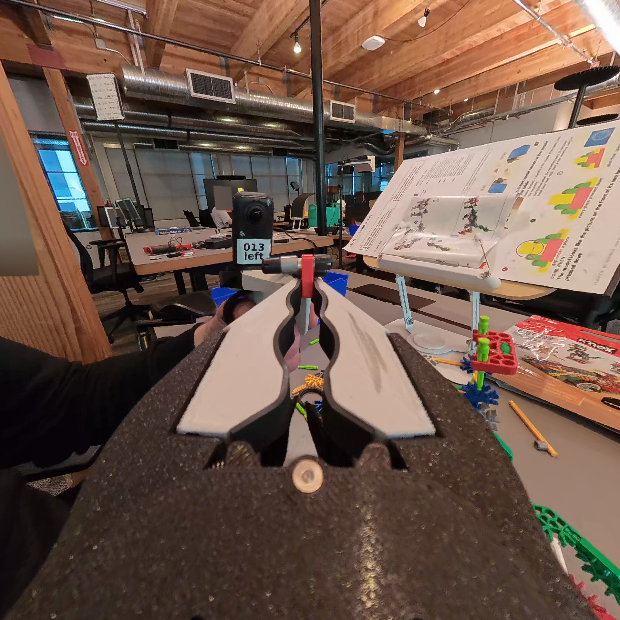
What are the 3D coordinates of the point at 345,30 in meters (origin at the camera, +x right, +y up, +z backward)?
(0.523, 4.169, -3.885)

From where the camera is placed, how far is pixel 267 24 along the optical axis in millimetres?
3425

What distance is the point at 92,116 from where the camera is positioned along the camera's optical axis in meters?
4.923

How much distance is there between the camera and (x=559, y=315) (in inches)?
49.39

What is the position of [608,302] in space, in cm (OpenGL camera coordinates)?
(127.0, 3.4, -110.8)

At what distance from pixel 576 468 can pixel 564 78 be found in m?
3.591

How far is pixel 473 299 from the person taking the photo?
421mm

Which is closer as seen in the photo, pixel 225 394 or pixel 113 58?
pixel 225 394

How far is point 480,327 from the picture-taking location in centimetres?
19.4

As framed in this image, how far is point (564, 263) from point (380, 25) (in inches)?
192.69

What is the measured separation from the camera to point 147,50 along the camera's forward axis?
12.459ft

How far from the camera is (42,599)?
40mm

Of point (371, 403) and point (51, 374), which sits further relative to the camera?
point (51, 374)

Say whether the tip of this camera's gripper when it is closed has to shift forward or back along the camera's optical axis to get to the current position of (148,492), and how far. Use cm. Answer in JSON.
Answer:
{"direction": "back", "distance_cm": 10.0}

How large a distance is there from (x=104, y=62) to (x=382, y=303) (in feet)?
18.804

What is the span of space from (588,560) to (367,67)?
6.866 meters

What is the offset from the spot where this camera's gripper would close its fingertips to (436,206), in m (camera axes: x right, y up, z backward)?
(0.237, 0.181, -0.338)

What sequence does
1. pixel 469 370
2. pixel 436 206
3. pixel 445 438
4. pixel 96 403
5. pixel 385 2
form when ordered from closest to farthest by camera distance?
pixel 445 438 → pixel 96 403 → pixel 469 370 → pixel 436 206 → pixel 385 2

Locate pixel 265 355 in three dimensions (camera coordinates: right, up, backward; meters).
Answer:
(-0.015, -0.015, -0.085)

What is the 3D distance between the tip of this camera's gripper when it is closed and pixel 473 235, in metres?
0.399

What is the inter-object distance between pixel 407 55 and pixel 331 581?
6.403 metres

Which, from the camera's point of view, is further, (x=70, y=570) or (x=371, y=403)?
(x=371, y=403)

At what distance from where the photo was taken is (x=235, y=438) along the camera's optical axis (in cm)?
6.3

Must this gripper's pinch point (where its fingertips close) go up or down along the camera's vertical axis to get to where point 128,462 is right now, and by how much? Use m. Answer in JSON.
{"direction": "down", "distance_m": 0.048}

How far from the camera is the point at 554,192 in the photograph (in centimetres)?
37.9

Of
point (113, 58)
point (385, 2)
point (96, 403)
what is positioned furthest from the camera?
point (113, 58)

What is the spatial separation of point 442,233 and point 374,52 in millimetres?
6132
